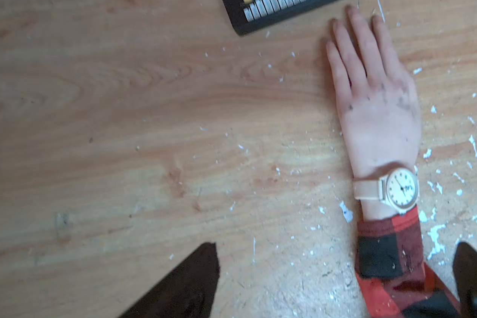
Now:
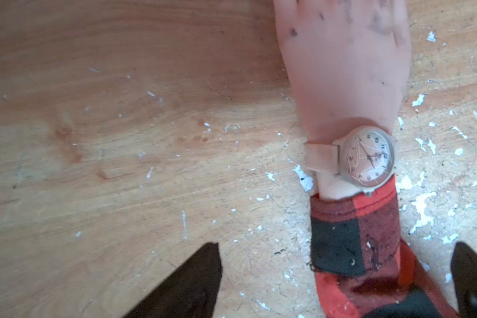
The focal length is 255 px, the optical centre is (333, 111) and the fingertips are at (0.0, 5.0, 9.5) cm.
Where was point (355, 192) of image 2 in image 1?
[393, 213]
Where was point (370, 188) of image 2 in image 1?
[403, 210]
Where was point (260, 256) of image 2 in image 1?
[311, 277]
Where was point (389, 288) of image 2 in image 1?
[419, 288]
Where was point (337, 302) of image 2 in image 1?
[382, 300]
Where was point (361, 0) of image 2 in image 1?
[391, 88]
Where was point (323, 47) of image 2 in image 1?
[368, 117]
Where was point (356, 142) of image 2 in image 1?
[393, 178]
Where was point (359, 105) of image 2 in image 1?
[393, 154]
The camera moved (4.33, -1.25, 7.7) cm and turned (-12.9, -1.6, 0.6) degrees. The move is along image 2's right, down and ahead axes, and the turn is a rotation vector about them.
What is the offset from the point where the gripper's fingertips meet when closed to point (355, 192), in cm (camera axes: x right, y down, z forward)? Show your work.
Match in image 1: (393, 213)
Lens distortion: small
With the camera's turn undone = (393, 213) rotated by (12.9, 1.6, -0.6) degrees = (397, 151)
Disparity in x = 397 − 355 = 42 px
Pixels from centre = 397 − 333 = 64 px
Depth = (focal length × move right − pixels from centre × move ahead) ÷ disparity = (255 × 4.33 − 64 × 7.7) ÷ 42 = (1104.15 − 492.8) ÷ 42 = 611.35 ÷ 42 = 14.6 cm
Right of the camera ≈ 1.2 cm
Down from the camera ≈ 4.3 cm
Offset = (right, down, depth) − fingertips = (1.2, 4.3, 14.6) − (0.0, 5.0, 9.5) = (1.2, -0.7, 5.1) cm
If I closed now, would that point be between the fingertips? no
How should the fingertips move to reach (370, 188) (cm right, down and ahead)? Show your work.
Match in image 1: (403, 210)
Lens distortion: small, but non-square pixels can throw off triangulation
Depth ≈ 14.0 cm
Right of the camera ≈ 2.0 cm
Down from the camera ≈ 4.0 cm
Offset = (right, down, depth) − fingertips = (2.0, 4.0, 14.0) − (0.0, 5.0, 9.5) = (2.0, -1.0, 4.5) cm
If I closed now, would that point be between the fingertips? no
